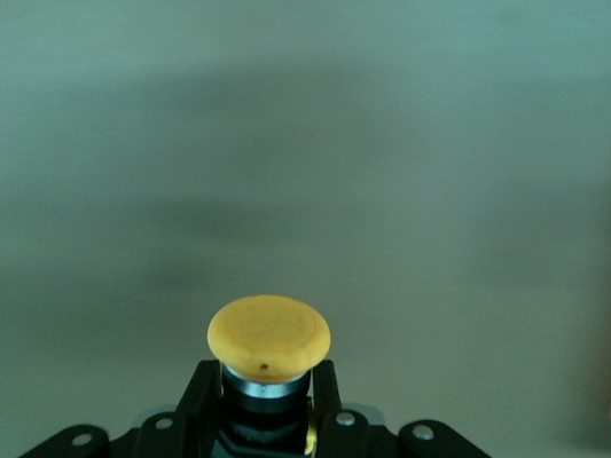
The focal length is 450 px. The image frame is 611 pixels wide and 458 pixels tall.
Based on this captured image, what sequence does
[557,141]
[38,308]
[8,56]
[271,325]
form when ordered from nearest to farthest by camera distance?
[271,325]
[557,141]
[8,56]
[38,308]

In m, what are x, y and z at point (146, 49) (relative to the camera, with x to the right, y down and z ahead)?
(-0.121, -0.136, 0.329)

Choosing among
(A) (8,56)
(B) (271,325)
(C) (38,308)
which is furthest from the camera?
(C) (38,308)

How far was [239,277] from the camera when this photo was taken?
0.392 metres

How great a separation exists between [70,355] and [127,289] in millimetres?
113

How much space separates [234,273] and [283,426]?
0.257 m

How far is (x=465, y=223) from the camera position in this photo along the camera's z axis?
350mm

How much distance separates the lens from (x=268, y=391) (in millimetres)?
138

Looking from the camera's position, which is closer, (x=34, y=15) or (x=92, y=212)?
(x=34, y=15)

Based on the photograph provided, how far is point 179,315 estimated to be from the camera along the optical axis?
16.32 inches

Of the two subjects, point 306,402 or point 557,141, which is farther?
point 557,141

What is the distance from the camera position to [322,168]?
0.347 metres

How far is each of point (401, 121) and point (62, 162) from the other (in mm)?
283

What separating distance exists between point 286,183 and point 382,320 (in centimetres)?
14.6

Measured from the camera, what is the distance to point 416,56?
0.310m

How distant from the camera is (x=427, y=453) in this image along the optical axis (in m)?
0.102

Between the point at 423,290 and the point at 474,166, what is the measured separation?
11.0 cm

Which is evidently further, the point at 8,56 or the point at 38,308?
the point at 38,308

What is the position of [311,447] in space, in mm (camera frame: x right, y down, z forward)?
(2, 69, 140)

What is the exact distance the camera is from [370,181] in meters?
0.346

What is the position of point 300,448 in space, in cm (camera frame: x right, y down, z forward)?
(-0.1, 6.9, 14.0)

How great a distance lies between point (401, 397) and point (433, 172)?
217 millimetres

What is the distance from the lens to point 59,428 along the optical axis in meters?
0.490
